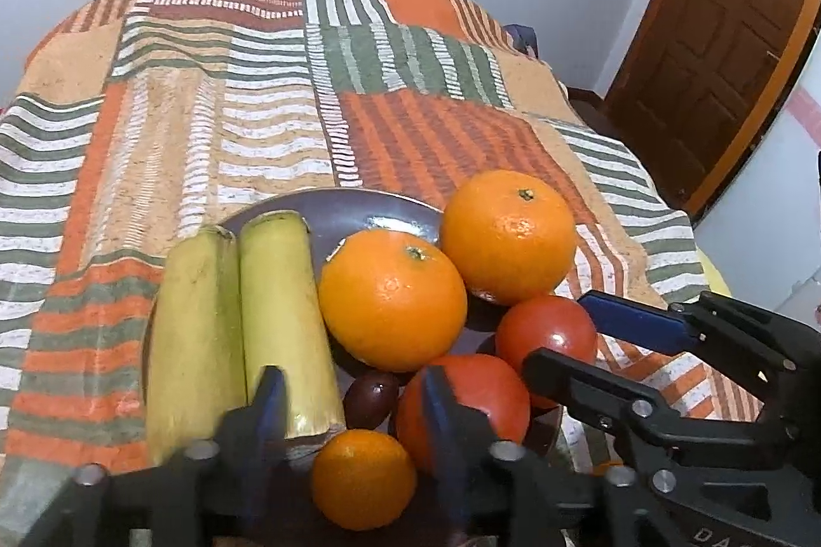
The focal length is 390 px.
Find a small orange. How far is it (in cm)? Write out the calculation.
Location: (392, 293)
Endpoints: (326, 262), (457, 337)
Size in pixels = √((457 − 326)² + (337 − 262)²) = 151 px
True size ≈ 6.0 cm
Distance = focal length × true size ÷ size in pixels = 390 × 6.0 ÷ 151 = 15.5 cm
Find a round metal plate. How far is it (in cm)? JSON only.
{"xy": [293, 530], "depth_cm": 11.9}
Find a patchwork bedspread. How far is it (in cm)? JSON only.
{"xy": [194, 94], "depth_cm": 25.2}
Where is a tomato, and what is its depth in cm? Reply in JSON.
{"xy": [551, 321], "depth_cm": 13.9}
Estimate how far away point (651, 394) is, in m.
0.09
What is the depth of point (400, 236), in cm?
15.9
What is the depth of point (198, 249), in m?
0.15
